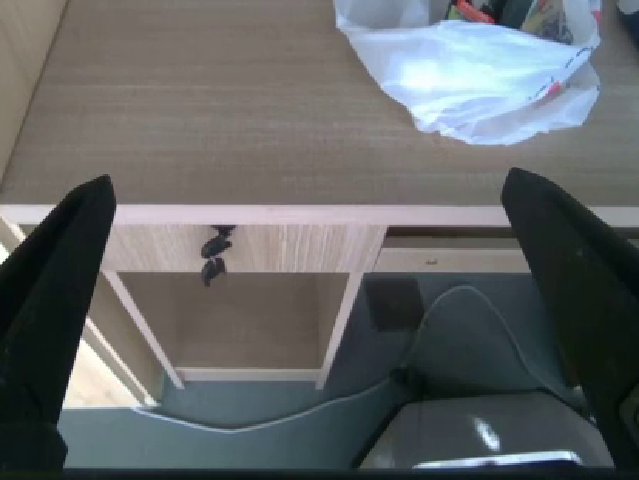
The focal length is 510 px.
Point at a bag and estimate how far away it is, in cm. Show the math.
Pixel: (494, 85)
Endpoints: (346, 34), (598, 34)
Size in the image = 598 - 346 = 252 px
Physical size: about 19.5 cm
Distance = focal length * physical size / size in the image = 510 * 19.5 / 252 = 39.5 cm
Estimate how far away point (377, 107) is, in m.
0.448
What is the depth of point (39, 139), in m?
0.427
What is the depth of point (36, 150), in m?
0.420
